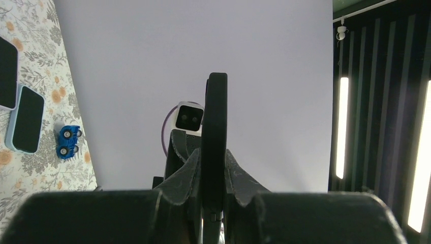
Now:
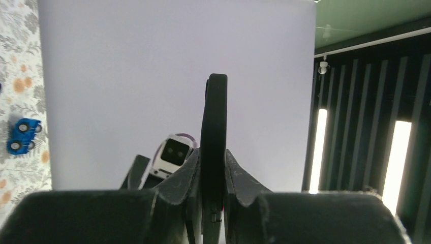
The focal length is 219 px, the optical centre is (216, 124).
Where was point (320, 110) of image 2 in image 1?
[341, 78]
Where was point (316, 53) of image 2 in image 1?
[334, 18]
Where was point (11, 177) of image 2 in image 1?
[65, 179]
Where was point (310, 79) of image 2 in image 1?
[331, 49]
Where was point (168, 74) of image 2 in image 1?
[186, 65]
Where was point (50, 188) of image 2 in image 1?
[95, 184]
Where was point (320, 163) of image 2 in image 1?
[346, 133]
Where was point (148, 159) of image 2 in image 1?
moved
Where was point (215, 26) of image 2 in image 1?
[227, 10]
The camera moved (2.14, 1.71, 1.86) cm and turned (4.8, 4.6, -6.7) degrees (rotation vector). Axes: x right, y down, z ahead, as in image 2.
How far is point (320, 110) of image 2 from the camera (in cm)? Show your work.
In image 1: (341, 78)
Lens distortion: small
With the camera's turn undone = (341, 78) rotated by (-4.8, -4.6, 6.7) degrees = (321, 111)
Parallax in x = 321 - 320 = 1 px, too small to triangulate
Estimated depth ≈ 256.2 cm
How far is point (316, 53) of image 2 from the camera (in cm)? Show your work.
In image 1: (334, 18)
Lens distortion: small
With the camera's turn undone = (334, 18) rotated by (-4.8, -4.6, 6.7) degrees = (318, 56)
Parallax in y = 56 - 53 = 3 px, too small to triangulate
Estimated depth ≈ 239.9 cm
